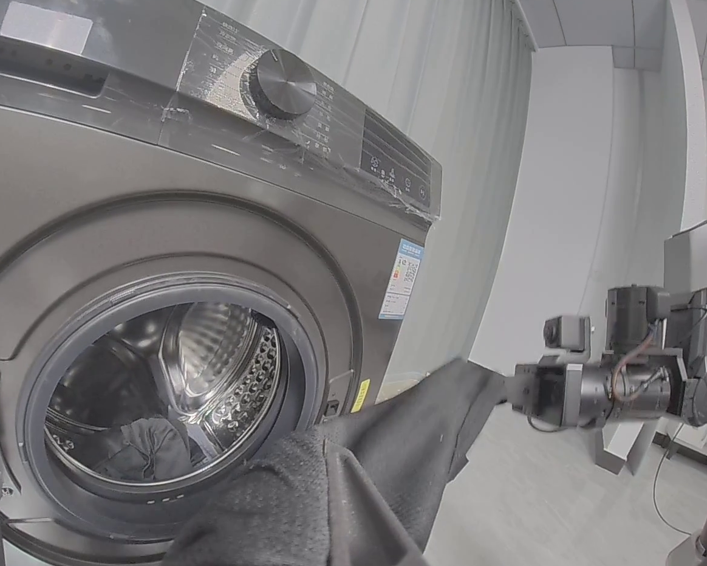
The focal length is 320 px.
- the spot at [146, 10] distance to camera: 143 mm
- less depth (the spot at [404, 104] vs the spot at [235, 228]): the spot at [235, 228]
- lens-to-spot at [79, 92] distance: 133 mm
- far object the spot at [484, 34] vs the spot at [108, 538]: the spot at [484, 34]
